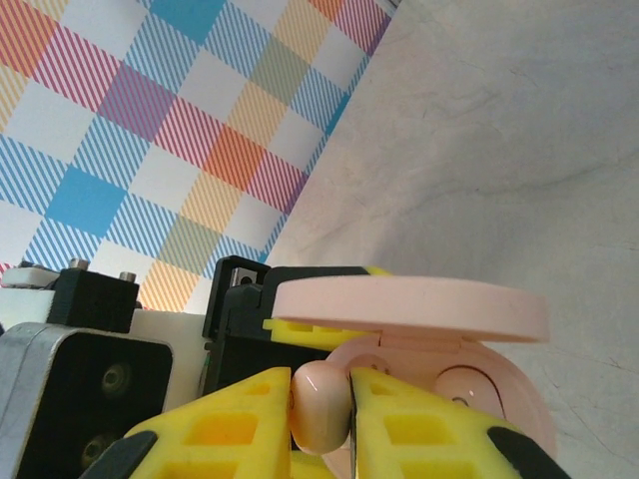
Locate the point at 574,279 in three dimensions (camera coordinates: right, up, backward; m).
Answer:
(0.192, -0.029, -0.287)

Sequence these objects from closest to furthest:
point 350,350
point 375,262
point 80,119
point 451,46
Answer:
point 350,350, point 375,262, point 451,46, point 80,119

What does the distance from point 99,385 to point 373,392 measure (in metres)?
0.070

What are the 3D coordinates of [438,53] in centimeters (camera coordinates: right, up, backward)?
(17.2, 26.1, -54.1)

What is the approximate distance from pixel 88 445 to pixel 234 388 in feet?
0.159

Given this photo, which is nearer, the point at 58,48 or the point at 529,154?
the point at 529,154

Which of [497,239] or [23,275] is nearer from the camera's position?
[23,275]

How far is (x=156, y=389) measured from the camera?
0.377 feet

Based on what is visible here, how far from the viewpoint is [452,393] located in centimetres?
9.0

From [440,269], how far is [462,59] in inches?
11.30

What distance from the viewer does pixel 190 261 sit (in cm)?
70.6

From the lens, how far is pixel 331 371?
8.8 cm

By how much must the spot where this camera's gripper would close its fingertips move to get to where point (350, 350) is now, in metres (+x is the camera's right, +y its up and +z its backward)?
(0.008, 0.005, -0.014)

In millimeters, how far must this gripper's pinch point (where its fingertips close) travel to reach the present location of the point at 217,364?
60

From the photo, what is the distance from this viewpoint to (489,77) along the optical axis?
44.3 cm

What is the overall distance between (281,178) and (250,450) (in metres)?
0.705

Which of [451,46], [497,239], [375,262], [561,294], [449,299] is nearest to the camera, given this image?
[449,299]

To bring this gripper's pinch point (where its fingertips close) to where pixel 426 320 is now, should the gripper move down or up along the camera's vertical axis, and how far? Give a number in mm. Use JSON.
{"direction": "up", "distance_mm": 22}

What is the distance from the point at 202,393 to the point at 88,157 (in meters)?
0.577

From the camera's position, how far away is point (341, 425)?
0.085m

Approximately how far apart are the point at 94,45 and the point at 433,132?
0.499 metres

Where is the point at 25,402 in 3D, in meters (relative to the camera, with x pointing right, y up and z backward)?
(-0.064, -0.036, -0.087)

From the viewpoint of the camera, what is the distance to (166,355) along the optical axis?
4.68 inches

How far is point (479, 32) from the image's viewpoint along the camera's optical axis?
0.489m

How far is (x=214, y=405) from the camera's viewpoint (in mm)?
72

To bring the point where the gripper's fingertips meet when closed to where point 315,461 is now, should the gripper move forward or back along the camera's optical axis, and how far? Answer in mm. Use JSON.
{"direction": "forward", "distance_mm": 20}

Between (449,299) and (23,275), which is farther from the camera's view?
(23,275)
